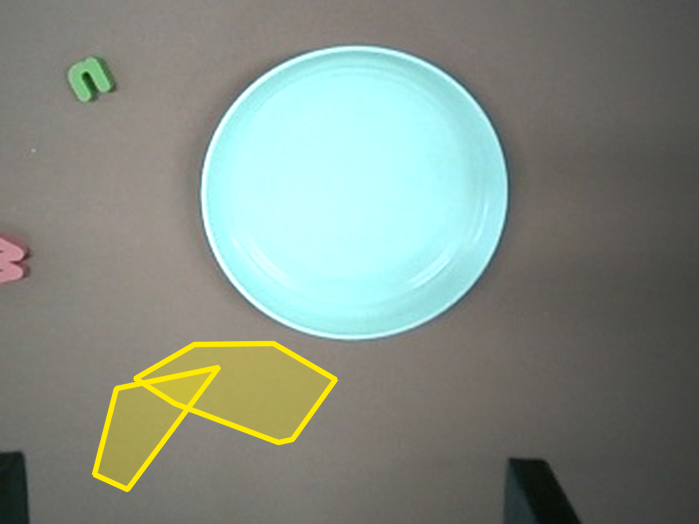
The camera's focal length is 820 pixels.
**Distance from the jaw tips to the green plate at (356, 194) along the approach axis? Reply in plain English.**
Still 387 millimetres.

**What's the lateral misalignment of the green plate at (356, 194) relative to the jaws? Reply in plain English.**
Around 34 millimetres right.

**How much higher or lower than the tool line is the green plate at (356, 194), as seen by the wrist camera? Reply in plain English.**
The green plate at (356, 194) is 5 millimetres up.

